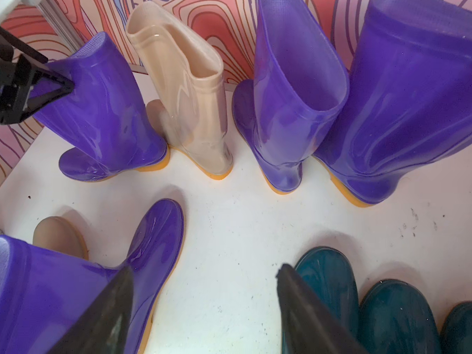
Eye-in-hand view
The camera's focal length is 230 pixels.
**In the wrist camera's image, what's the vertical gap between the dark teal rain boot at (398,328) and the gripper's pointing direction, in m?**
down 0.21 meters

**In gripper terms, how much left/right and up/down until the tool tip points at the purple boot at (287,105), in m?**
right 0.07 meters / up 0.03 meters

**What's the horizontal offset of the dark teal rain boot at (398,328) from the tool tip in this view, in m?**
right 0.22 meters

**How far does the arm still need to advance before the fingertips are even with the dark teal rain boot at (398,328), in m?**
roughly 0.09 meters

